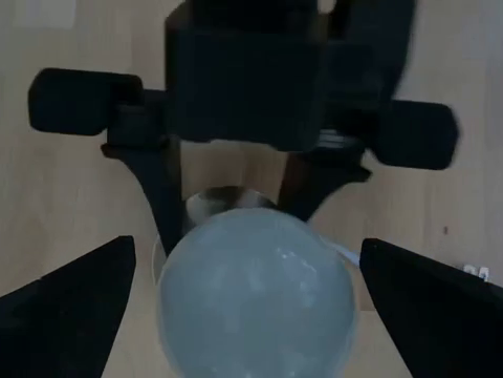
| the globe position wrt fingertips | 0 millimetres to the right, then 2 millimetres down, then 22 millimetres back |
